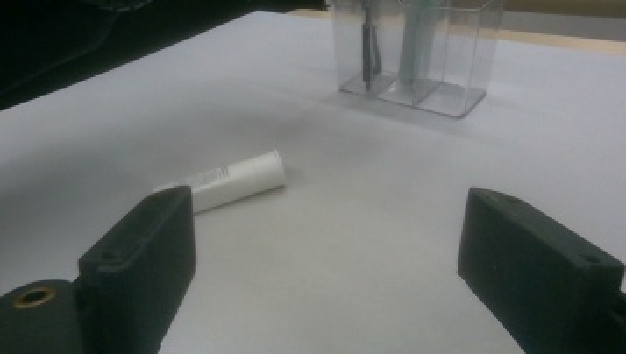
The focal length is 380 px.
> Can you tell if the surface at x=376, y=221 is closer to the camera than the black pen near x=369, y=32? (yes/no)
yes
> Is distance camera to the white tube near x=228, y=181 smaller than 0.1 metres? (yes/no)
no
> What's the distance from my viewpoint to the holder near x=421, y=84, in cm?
32.3 centimetres from the camera.
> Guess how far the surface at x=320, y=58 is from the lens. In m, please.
It's 0.458 metres away.
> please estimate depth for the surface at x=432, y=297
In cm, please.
Its depth is about 19.2 centimetres.
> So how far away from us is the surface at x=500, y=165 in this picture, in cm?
Somewhere near 26.8 centimetres.
